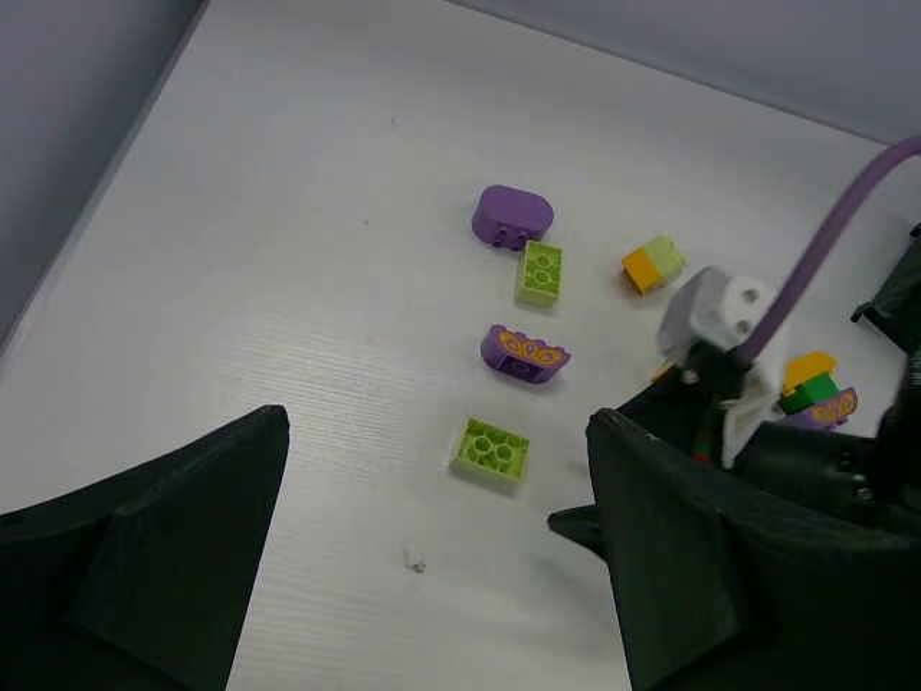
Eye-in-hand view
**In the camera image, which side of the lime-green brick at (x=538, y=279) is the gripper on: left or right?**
left

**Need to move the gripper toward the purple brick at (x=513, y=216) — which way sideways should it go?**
right

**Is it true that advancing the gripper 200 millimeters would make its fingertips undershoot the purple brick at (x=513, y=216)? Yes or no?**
Yes

